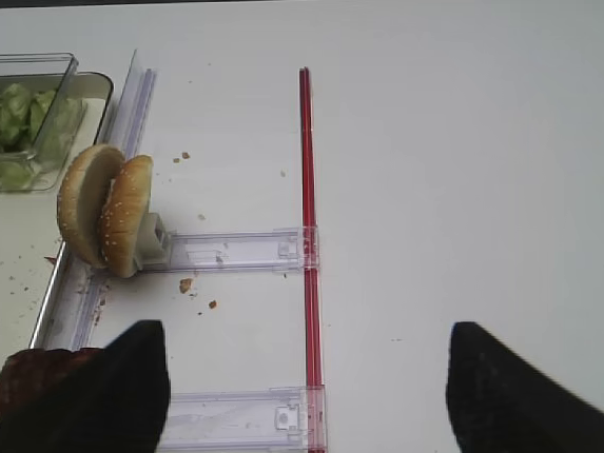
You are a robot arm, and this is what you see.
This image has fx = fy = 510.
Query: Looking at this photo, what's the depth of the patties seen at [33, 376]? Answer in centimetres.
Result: About 29.3 cm
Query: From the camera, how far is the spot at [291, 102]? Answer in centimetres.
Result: About 50.9 cm
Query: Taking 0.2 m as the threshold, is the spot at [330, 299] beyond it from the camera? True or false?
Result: True
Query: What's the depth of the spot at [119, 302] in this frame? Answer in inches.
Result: About 14.9 in
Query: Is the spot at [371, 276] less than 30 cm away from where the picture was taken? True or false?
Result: False
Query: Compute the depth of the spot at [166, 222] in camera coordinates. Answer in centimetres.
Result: About 42.2 cm
